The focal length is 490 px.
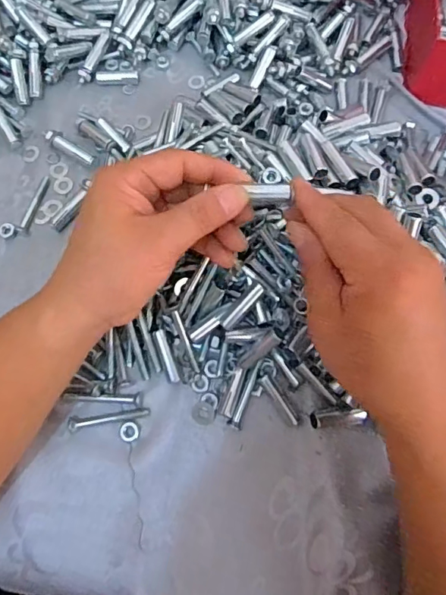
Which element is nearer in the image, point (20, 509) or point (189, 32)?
point (20, 509)

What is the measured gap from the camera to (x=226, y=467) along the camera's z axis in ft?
1.190

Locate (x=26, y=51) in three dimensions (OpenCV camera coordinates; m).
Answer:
(-0.181, -0.227, 0.420)

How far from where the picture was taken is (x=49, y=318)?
10.91 inches

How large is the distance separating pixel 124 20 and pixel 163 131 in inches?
5.05

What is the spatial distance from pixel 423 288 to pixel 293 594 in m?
0.215

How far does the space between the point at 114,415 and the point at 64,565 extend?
0.310 ft

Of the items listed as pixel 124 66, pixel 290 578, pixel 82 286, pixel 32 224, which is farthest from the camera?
pixel 124 66

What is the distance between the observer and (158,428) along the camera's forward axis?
1.196 ft

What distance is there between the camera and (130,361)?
371 millimetres

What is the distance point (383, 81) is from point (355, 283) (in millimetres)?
276

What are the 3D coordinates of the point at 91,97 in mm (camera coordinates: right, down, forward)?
(-124, -188, 436)

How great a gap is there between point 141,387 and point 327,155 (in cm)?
21.8

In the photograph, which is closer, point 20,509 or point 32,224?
point 20,509

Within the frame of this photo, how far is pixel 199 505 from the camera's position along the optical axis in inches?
14.03

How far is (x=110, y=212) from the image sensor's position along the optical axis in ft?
0.888

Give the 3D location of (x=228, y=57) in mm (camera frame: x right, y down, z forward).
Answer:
(5, -227, 438)

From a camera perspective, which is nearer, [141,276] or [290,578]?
[141,276]

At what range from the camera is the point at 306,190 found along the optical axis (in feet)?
0.953

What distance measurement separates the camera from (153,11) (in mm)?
421

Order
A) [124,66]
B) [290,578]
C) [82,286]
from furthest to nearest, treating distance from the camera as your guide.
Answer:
[124,66] > [290,578] > [82,286]

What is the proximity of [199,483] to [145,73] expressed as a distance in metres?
0.352

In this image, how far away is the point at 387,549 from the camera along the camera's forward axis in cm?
34.2
